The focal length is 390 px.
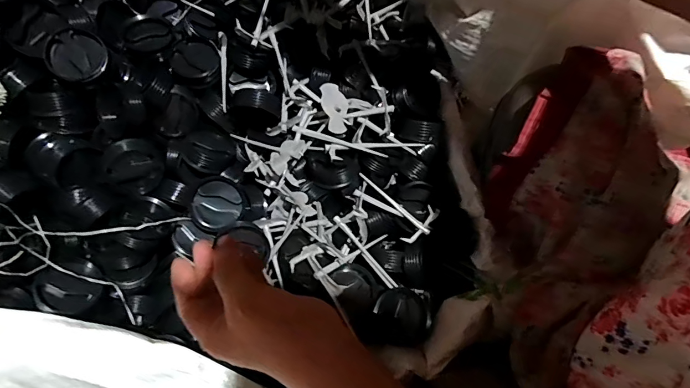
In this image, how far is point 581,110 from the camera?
351 mm

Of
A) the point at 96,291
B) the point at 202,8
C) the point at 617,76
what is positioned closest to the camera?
the point at 617,76

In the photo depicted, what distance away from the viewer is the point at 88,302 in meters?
0.46

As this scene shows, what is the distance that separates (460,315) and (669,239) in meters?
0.25

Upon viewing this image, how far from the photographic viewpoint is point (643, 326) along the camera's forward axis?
0.24m

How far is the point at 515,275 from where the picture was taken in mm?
504

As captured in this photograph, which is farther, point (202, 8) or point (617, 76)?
point (202, 8)

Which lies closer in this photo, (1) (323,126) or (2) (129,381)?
(2) (129,381)

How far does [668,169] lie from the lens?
0.35 meters

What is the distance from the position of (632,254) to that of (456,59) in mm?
324

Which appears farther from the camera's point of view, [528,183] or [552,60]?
[552,60]

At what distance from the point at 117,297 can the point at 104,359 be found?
118 millimetres

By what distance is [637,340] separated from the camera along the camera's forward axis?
0.25 meters

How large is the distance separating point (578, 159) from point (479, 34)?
230mm

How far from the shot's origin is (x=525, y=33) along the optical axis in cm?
47.8

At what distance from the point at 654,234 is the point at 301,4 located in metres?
0.49

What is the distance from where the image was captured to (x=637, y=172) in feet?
1.14

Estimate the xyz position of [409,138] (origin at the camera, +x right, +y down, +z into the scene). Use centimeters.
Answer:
(9.0, -7.7, 54.5)

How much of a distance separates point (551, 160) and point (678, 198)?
133mm

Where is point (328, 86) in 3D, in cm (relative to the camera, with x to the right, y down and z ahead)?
(-2.2, -14.0, 51.0)

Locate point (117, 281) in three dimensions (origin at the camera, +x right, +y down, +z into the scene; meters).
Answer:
(-0.282, 0.108, 0.485)

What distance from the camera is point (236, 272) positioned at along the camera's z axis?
0.26 m

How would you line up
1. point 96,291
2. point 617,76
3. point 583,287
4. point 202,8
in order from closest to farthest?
point 617,76
point 583,287
point 96,291
point 202,8
